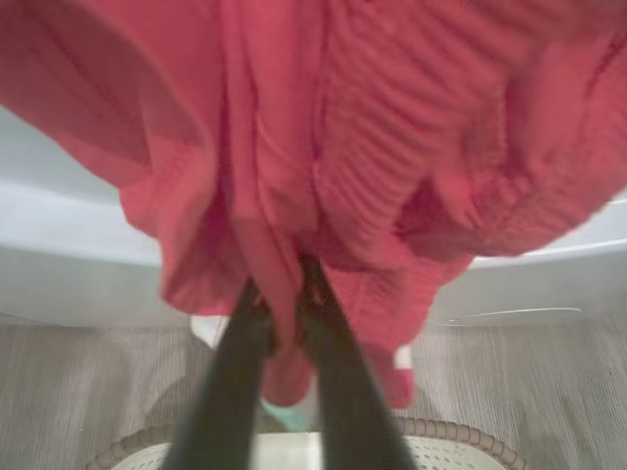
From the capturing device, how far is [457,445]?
21.2 centimetres

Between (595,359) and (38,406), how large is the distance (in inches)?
24.75

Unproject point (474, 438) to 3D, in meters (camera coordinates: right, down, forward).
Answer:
(0.102, 0.129, 0.207)

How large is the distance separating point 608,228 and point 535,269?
0.04 metres

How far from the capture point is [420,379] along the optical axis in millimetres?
361

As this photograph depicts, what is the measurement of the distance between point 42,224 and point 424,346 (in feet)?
1.21

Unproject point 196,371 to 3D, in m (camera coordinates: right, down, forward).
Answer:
(-0.126, 0.148, 0.346)

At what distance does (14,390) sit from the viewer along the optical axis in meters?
0.32

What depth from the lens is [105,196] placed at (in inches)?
4.57

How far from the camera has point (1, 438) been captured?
0.30 metres

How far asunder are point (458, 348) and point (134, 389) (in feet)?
1.17

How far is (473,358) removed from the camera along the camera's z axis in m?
0.37

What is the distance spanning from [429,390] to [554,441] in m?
0.14

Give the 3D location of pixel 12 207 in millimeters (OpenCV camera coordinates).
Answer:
(-108, -10, 107)

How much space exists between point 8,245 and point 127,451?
0.14 metres

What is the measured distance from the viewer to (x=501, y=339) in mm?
385

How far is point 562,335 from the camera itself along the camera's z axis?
39.4 centimetres

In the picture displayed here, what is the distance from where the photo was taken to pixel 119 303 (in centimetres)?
21.4
